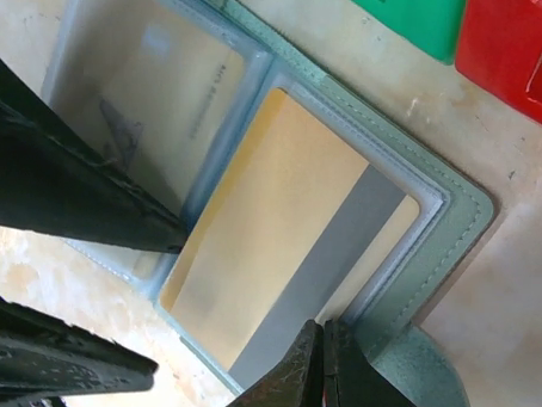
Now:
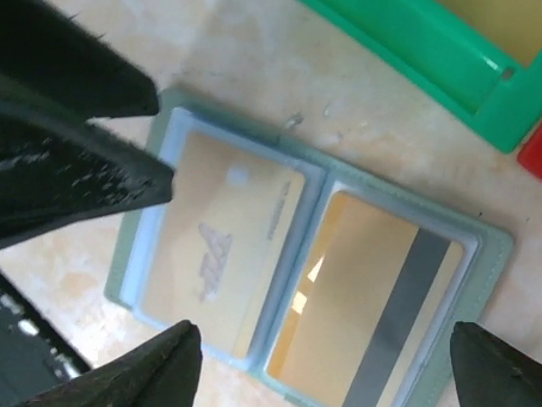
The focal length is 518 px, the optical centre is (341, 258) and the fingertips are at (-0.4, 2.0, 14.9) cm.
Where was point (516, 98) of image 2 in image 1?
out of view
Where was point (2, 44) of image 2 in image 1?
out of view
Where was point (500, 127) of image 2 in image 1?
[422, 16]
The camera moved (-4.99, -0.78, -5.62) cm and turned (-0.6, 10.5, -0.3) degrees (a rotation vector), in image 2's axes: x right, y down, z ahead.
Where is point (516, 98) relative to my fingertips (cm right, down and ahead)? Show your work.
In image 1: out of view, so can't triangulate
Estimated depth ≈ 14.0 cm
Right of the camera = (x − centre x) × depth ÷ focal length = (516 − 341) × 14.0 ÷ 518 = 4.7 cm
Down from the camera = (y − centre y) × depth ÷ focal length = (98 − 258) × 14.0 ÷ 518 = -4.3 cm
From the fingertips = (right, down, depth) − fingertips = (4.7, -4.3, 14.0) − (-0.4, 2.0, 14.9) = (5.1, -6.3, -0.9) cm
Is that point where the fingertips would close? no
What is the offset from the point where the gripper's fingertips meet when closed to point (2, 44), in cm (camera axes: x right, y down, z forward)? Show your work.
In image 1: out of view, so can't triangulate
Estimated depth ≈ 15.0 cm
Right of the camera ≈ -10.0 cm
Down from the camera ≈ -6.3 cm
From the fingertips = (right, down, depth) − fingertips = (-10.0, -6.3, 15.0) − (-0.4, 2.0, 14.9) = (-9.6, -8.3, 0.1) cm
Is that point where the fingertips would close? no
